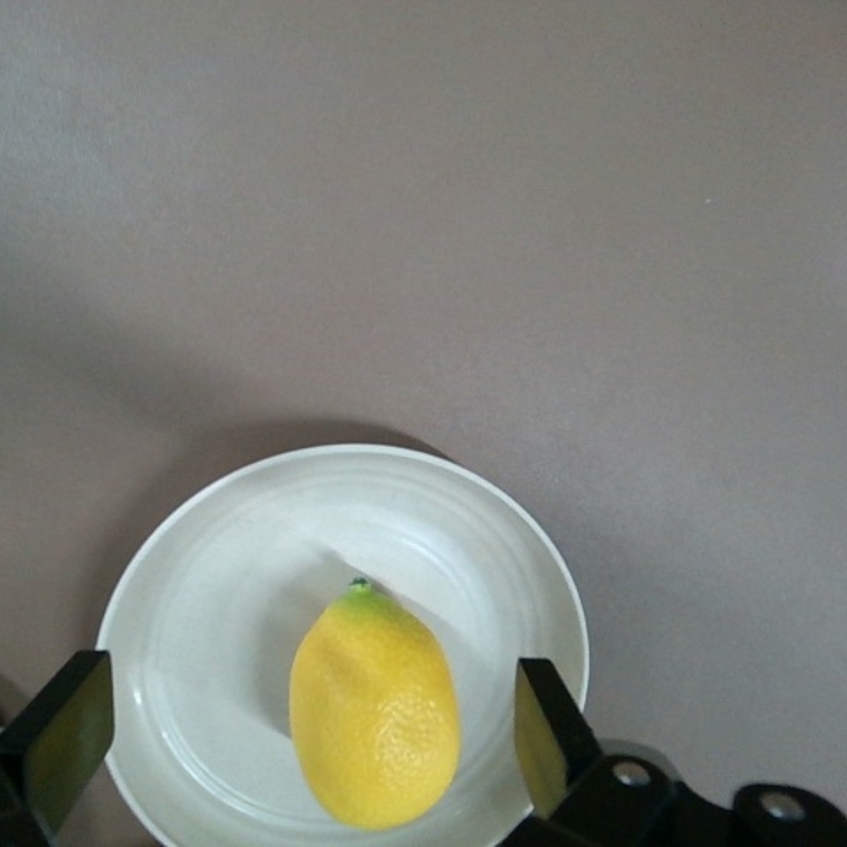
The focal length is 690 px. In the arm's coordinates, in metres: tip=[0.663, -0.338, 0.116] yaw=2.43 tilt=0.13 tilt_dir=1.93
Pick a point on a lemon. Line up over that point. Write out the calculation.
Lemon: at (374, 710)
Where the gripper would land: (299, 544)
Offset right in the picture: about 0.023 m
Offset up in the picture: about -0.045 m
Picture right, in the arm's axes = (cos(yaw), sin(yaw)) = (cos(2.43), sin(2.43)) = (-0.757, 0.653)
Picture up, in the arm's axes = (-sin(yaw), cos(yaw)) = (-0.653, -0.757)
Move = offset right * picture right + offset up * picture up = 0.023 * (-0.757, 0.653) + (-0.045) * (-0.653, -0.757) = (0.012, 0.049) m
Goal = tip + move = (0.663, -0.338) + (0.012, 0.049) = (0.675, -0.289) m
Distance to move = sqrt(0.012^2 + 0.049^2) = 0.050 m
Lined up already (within 0.02 m)? 0.050 >= 0.02, so no
